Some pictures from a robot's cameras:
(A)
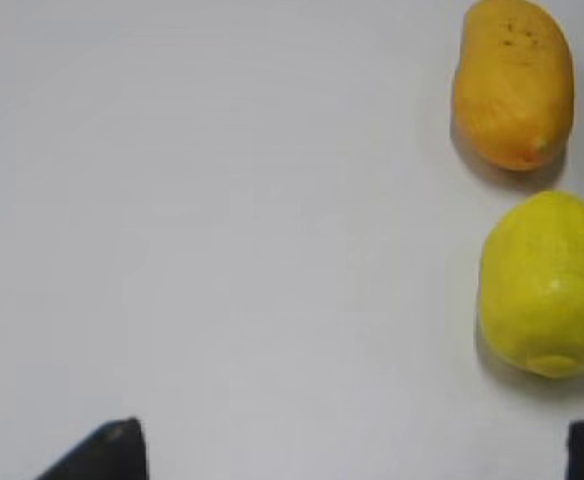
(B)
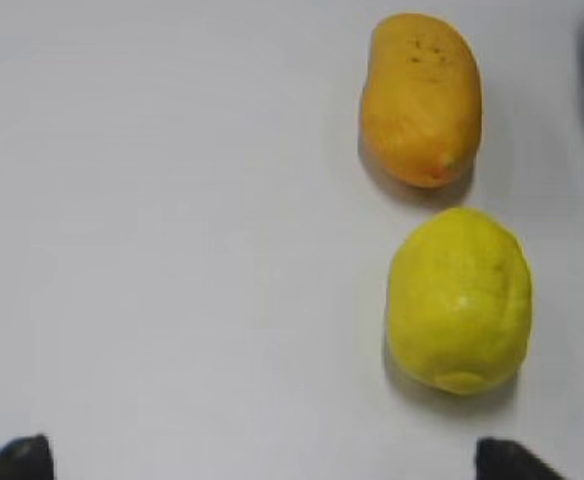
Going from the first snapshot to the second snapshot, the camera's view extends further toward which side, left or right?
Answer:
right
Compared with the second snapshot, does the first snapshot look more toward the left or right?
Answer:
left
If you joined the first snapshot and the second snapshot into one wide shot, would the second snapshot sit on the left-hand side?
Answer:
no
